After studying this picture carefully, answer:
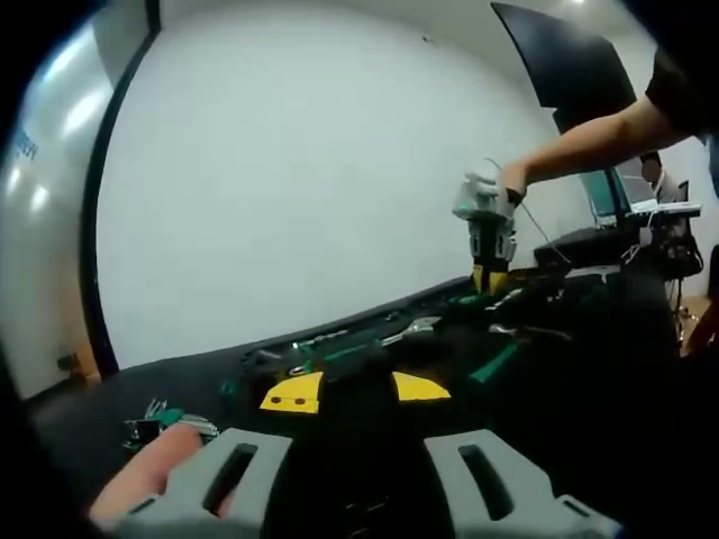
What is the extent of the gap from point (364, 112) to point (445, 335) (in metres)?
0.83

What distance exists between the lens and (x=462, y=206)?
31.1 cm

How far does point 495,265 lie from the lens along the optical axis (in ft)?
1.09

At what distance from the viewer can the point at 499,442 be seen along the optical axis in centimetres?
5.1

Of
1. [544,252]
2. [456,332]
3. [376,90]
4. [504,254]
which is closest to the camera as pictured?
[456,332]

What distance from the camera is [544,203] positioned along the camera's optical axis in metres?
1.24

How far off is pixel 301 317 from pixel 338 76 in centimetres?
90.2

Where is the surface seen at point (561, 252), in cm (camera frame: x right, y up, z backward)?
(106.9, 9.5, -96.6)

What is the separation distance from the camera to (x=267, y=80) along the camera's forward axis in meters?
0.60

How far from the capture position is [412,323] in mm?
312

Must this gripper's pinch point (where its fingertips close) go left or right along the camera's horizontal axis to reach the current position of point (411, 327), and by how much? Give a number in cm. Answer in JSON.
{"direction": "right", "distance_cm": 6.4}

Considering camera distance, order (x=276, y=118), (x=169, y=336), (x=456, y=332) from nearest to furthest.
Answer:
1. (x=456, y=332)
2. (x=169, y=336)
3. (x=276, y=118)

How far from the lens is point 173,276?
472mm

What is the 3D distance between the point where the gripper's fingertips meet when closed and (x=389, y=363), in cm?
8.9

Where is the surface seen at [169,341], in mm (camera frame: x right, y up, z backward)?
(-514, -191, -448)

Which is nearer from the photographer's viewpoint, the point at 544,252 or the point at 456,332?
the point at 456,332

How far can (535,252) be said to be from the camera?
1.14 m

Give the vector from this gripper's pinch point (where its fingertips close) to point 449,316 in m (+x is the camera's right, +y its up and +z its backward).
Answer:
(0.119, -0.013, -0.182)

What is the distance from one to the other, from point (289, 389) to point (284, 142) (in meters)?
0.72

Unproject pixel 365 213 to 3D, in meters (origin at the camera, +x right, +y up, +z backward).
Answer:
(0.004, 0.170, -0.715)

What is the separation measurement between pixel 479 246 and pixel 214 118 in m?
0.81

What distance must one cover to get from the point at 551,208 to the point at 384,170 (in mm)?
1382

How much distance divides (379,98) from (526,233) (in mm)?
1038

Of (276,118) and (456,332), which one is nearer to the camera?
(456,332)

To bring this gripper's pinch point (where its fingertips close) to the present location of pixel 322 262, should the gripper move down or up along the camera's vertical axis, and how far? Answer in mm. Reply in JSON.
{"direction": "up", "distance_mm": 71}

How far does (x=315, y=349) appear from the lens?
0.954 feet

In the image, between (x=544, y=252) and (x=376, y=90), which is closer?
(x=376, y=90)
